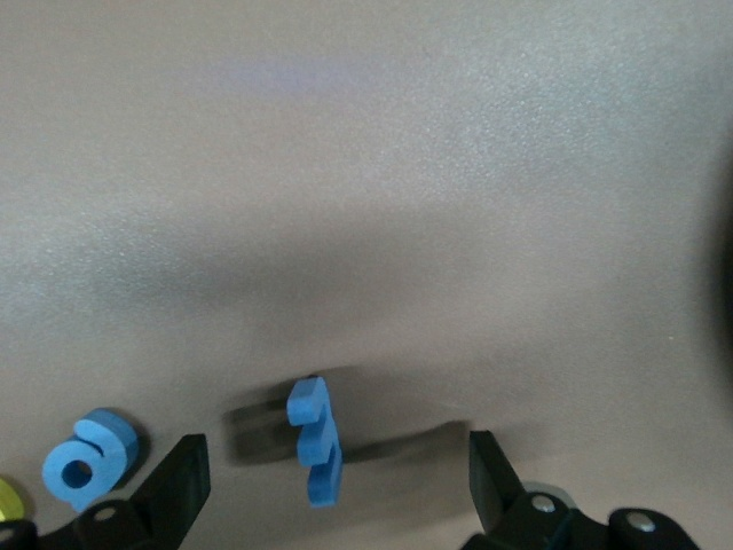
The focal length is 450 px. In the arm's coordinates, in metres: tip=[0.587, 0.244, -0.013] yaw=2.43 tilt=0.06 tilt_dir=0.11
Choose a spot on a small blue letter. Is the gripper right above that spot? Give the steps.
Small blue letter: at (315, 440)
Where the gripper would land: (339, 438)
Offset right in the picture ≈ -0.004 m
Offset up in the picture ≈ 0.015 m
Picture right, in the arm's axes = (cos(yaw), sin(yaw)) = (cos(2.43), sin(2.43)) = (-0.757, 0.653)
Picture up, in the arm's axes = (-sin(yaw), cos(yaw)) = (-0.653, -0.757)
Move = offset right × picture right + offset up × picture up = -0.004 × (-0.757, 0.653) + 0.015 × (-0.653, -0.757) = (-0.007, -0.014) m
New position = tip + move = (0.587, 0.244) + (-0.007, -0.014) = (0.580, 0.230) m
Length of the move = √((-0.007)² + (-0.014)²) = 0.016 m
Lined up (within 0.02 m)? 0.016 < 0.02, so yes
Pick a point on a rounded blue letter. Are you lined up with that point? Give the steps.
Rounded blue letter: at (91, 457)
Where the gripper would land: (339, 438)
Offset right in the picture ≈ -0.084 m
Offset up in the picture ≈ 0.001 m
Picture right, in the arm's axes = (cos(yaw), sin(yaw)) = (cos(2.43), sin(2.43)) = (-0.757, 0.653)
Picture up, in the arm's axes = (-sin(yaw), cos(yaw)) = (-0.653, -0.757)
Move = offset right × picture right + offset up × picture up = -0.084 × (-0.757, 0.653) + 0.001 × (-0.653, -0.757) = (0.063, -0.056) m
New position = tip + move = (0.587, 0.244) + (0.063, -0.056) = (0.650, 0.188) m
Length of the move = √(0.063² + (-0.056)²) = 0.084 m
Lined up (within 0.02 m)? 0.084 ≥ 0.02, so no
